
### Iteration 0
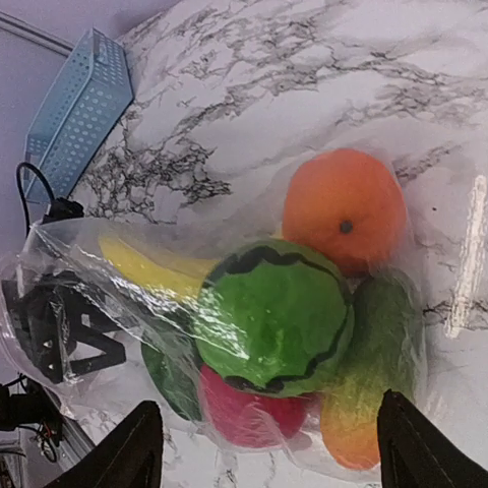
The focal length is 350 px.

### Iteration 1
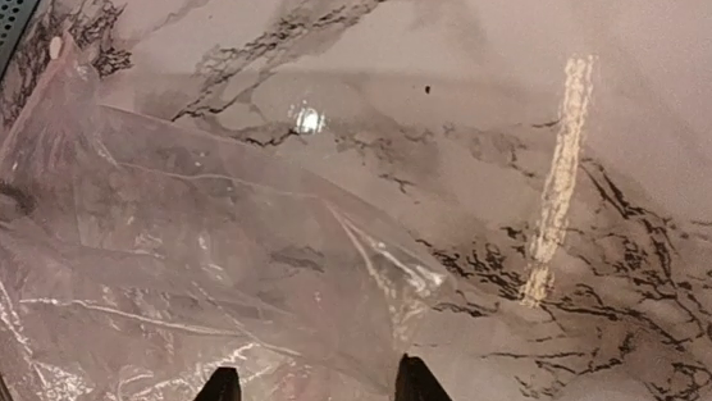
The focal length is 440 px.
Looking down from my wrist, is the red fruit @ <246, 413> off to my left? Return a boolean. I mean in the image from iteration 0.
True
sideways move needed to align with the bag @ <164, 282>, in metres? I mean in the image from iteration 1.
0.07 to the left
